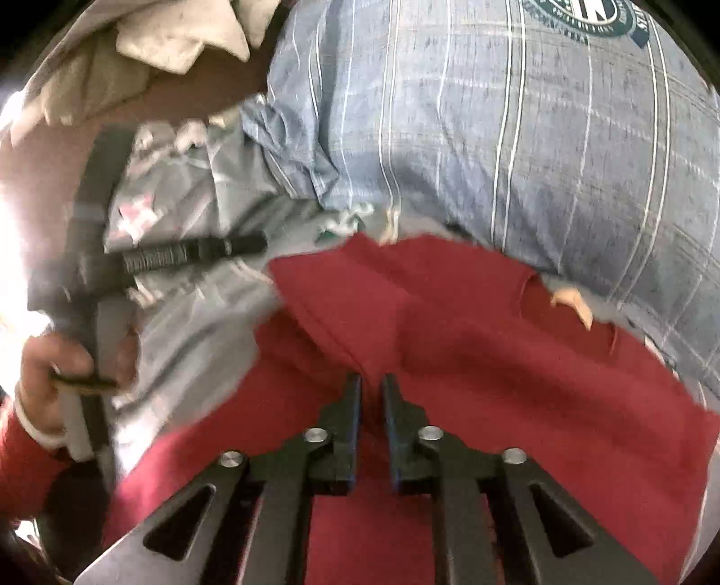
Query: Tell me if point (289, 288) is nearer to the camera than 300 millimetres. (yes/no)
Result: Yes.
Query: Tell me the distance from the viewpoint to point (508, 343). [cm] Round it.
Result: That's 14 centimetres.
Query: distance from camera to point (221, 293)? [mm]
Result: 276 millimetres, roughly.
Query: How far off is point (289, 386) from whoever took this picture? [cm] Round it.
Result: Somewhere near 16 centimetres.
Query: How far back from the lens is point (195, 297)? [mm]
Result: It's roughly 278 millimetres from the lens.
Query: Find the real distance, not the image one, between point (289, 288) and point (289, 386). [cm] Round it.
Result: I'd say 7 centimetres.
